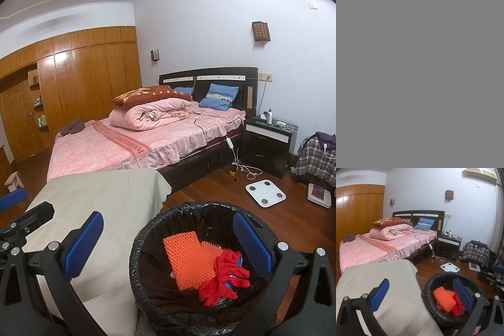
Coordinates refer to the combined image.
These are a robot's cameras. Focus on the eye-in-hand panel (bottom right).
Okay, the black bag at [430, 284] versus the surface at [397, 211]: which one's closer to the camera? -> The black bag at [430, 284], it seems.
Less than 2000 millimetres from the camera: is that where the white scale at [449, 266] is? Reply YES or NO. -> YES
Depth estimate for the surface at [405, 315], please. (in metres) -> Estimated at 0.234 metres.
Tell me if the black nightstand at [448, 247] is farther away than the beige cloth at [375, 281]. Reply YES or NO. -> YES
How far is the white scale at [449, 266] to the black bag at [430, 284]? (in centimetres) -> It's about 113.2 centimetres.
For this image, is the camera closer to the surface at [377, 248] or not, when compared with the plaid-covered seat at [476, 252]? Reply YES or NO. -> YES
